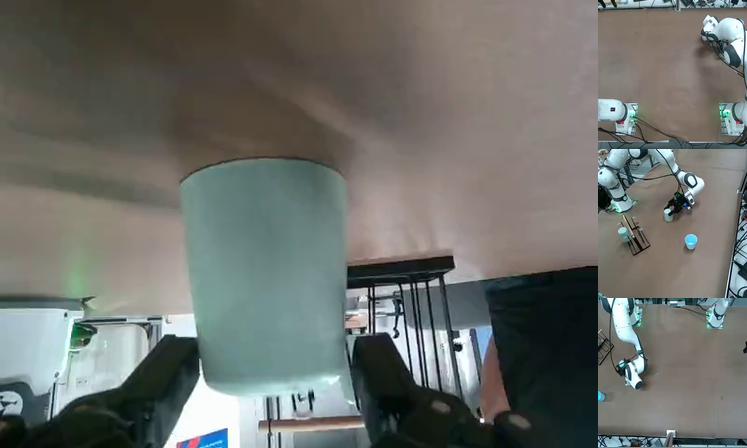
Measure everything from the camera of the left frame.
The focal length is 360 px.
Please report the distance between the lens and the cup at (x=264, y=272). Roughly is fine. 13 centimetres
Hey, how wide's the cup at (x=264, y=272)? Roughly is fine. 6 centimetres
